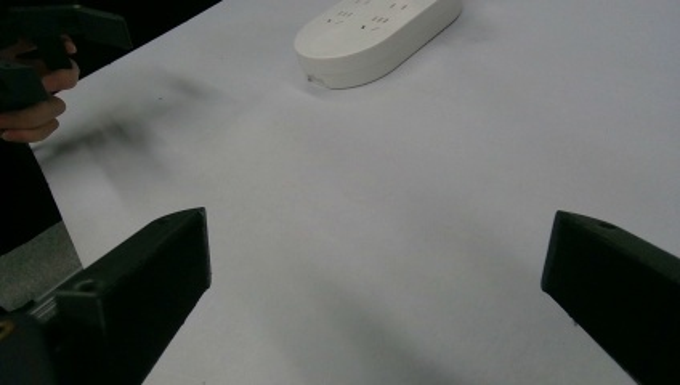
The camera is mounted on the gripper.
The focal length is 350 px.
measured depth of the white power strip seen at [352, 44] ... 28cm
